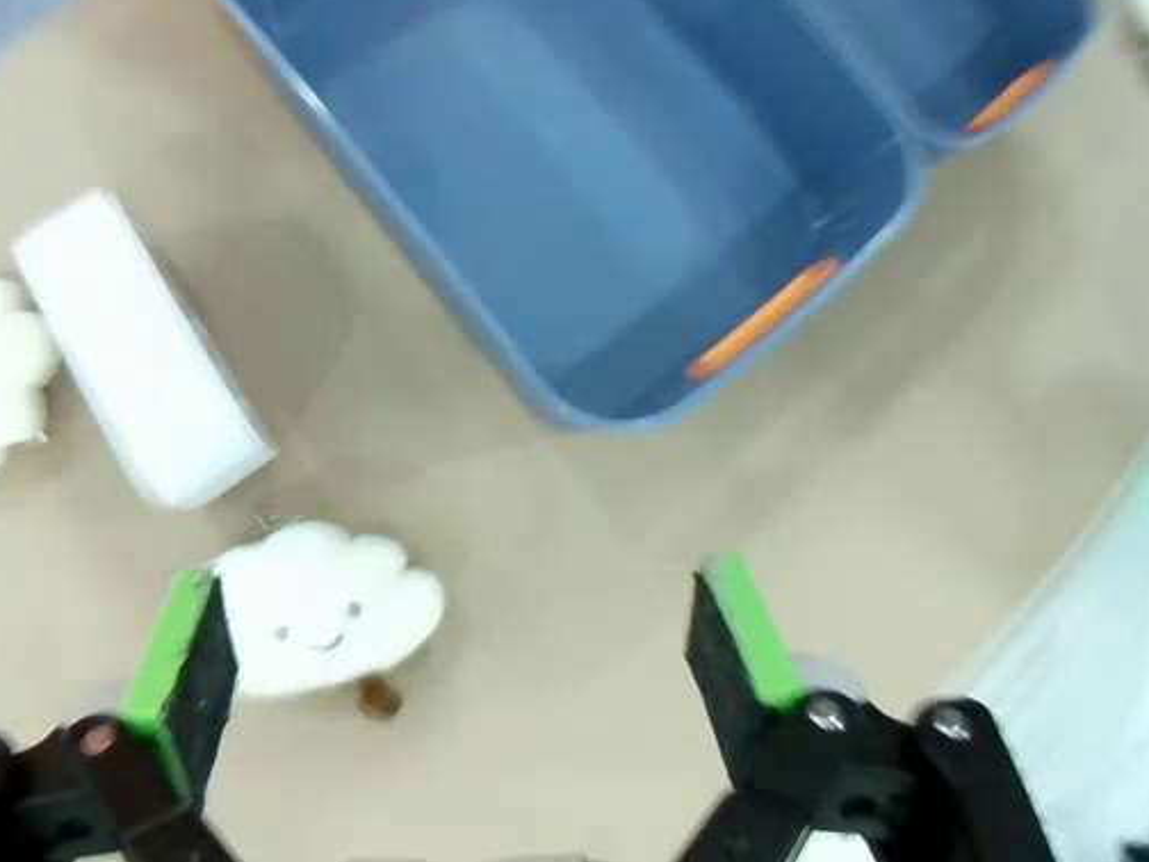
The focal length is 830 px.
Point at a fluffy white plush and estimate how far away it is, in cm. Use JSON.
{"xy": [329, 607], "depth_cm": 32.0}
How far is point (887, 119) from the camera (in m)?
0.310
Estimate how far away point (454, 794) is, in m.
0.353
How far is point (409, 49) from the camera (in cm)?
39.7
